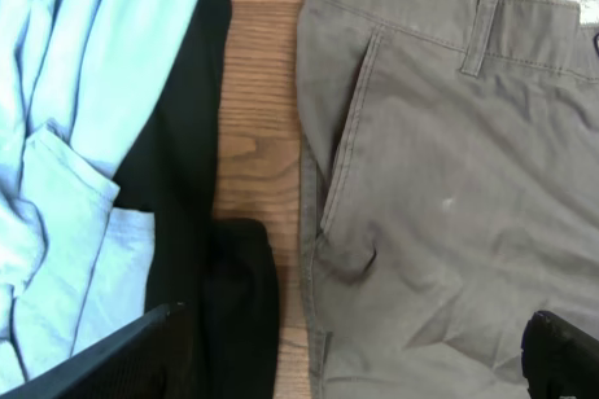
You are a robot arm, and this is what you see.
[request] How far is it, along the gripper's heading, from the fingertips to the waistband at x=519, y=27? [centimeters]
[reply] 22.2cm
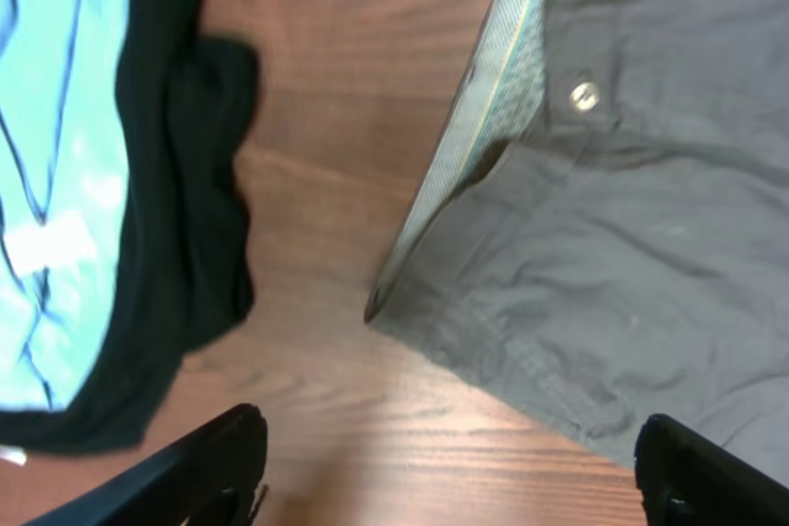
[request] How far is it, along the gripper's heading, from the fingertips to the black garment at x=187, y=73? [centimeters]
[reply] 21.0cm
